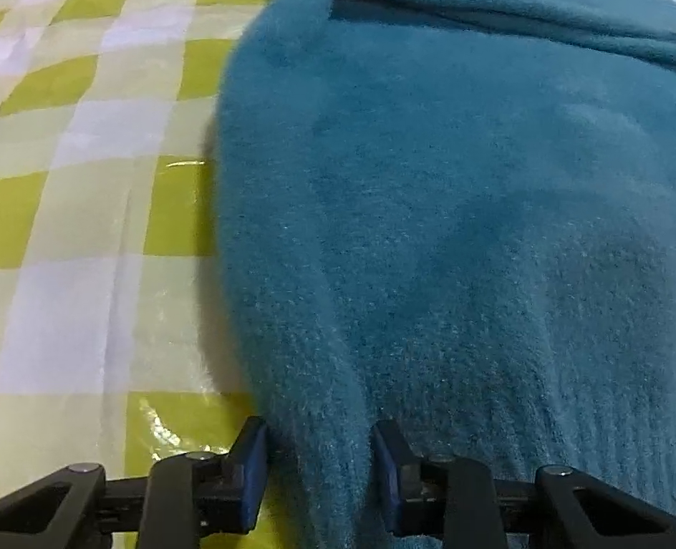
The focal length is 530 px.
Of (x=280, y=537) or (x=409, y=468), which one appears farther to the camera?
(x=280, y=537)

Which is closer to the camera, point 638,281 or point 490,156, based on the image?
point 638,281

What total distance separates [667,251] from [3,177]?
0.999 ft

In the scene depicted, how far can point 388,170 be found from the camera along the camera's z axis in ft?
0.730

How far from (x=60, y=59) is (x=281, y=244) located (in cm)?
23.7

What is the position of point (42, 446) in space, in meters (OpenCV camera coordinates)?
(-0.099, 0.057, 0.153)

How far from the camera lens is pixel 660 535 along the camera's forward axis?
63mm

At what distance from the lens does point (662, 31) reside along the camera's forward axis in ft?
1.084

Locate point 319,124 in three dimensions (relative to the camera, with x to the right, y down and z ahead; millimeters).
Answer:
(-8, -67, 233)

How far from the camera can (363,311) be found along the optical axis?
17.9 centimetres

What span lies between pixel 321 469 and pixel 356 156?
0.454 feet

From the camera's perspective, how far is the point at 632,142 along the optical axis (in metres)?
0.259

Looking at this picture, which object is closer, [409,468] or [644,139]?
[409,468]

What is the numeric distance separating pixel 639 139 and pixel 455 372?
20.4cm

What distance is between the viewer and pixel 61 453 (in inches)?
6.00

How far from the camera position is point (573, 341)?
17.4 cm

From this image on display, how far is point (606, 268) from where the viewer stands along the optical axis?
0.598 feet

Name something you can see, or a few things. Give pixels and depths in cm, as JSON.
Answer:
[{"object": "fuzzy teal sweater", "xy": [515, 212], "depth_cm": 18.7}]
